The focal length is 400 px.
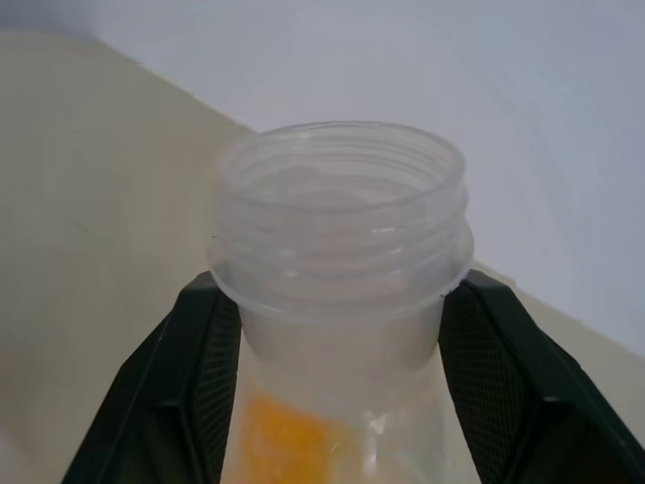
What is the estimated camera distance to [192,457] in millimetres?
61

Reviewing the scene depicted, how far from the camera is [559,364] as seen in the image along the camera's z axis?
61 millimetres

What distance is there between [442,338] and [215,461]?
50mm

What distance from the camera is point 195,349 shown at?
0.063m

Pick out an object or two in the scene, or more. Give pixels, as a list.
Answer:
- wider clear vessel (343,223)

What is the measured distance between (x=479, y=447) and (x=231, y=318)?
51 millimetres

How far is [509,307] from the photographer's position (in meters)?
0.071

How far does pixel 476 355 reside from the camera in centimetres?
7.2

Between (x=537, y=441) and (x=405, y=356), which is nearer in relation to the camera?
(x=537, y=441)

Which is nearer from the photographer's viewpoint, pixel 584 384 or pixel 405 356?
pixel 584 384

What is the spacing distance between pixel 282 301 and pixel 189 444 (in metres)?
0.028

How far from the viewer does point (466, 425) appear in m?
0.075

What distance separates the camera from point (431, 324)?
0.269ft

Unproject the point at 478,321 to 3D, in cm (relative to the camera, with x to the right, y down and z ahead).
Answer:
(2.9, 1.4, 7.1)

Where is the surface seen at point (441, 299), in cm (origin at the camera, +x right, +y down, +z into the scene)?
(2.5, 1.2, 8.0)

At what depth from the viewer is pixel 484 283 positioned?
3.00 inches
